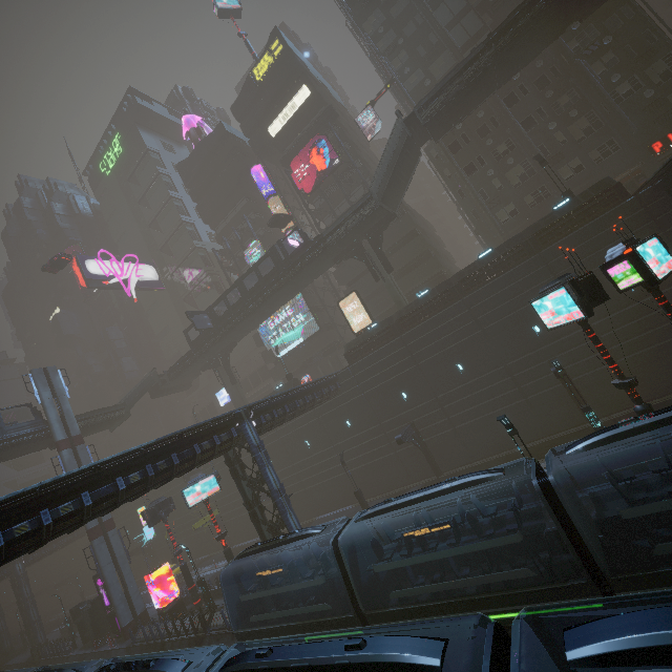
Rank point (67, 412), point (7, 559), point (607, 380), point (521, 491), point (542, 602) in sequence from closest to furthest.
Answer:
1. point (542, 602)
2. point (7, 559)
3. point (521, 491)
4. point (607, 380)
5. point (67, 412)

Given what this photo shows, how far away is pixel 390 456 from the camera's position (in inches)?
1219

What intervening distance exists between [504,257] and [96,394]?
89215 millimetres

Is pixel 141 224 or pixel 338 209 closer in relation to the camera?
pixel 338 209

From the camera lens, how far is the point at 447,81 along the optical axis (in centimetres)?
2603

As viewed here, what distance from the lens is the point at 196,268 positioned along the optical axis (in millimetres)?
64312

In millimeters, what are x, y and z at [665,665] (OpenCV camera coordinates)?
(3888, 3888, 3969)

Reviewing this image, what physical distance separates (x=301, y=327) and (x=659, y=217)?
120 ft

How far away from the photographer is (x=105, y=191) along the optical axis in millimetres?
76188

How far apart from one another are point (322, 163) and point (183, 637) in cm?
4758

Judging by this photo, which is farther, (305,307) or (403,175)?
(305,307)

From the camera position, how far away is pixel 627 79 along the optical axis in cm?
2814

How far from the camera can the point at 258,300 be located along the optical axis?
124 feet

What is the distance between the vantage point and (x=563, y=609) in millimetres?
9453

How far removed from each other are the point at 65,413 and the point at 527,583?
41.6 metres

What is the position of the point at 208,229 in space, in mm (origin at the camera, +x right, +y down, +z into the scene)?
(-26151, -21846, 68875)

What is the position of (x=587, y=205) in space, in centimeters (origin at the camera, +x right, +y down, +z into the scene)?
(1703, -885, 2275)

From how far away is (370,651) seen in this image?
6180 mm

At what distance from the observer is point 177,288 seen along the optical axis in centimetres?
6656

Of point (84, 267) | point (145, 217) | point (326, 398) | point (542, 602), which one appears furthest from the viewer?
point (145, 217)

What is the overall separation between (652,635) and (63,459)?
42619 mm

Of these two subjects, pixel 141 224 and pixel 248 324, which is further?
pixel 141 224

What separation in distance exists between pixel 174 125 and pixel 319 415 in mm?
76478
